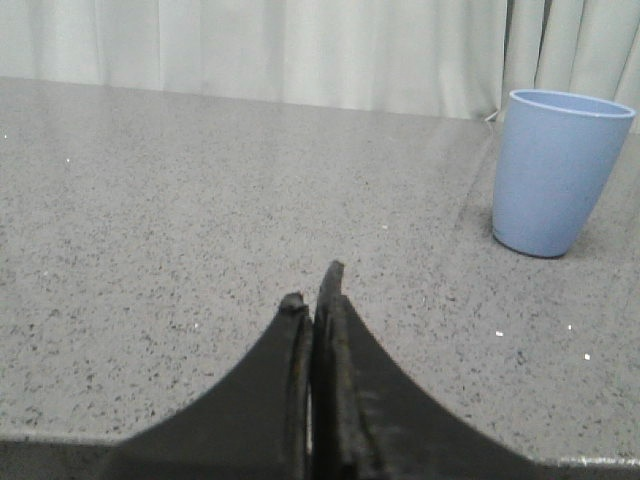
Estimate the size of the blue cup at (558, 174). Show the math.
True size ≈ 12.3 cm
Endpoints: (543, 256), (574, 94)
Apparent size = sqrt((574 - 543)^2 + (256 - 94)^2) = 165 px
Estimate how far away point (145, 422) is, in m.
0.193
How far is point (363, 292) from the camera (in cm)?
29.3
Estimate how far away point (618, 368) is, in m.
0.249
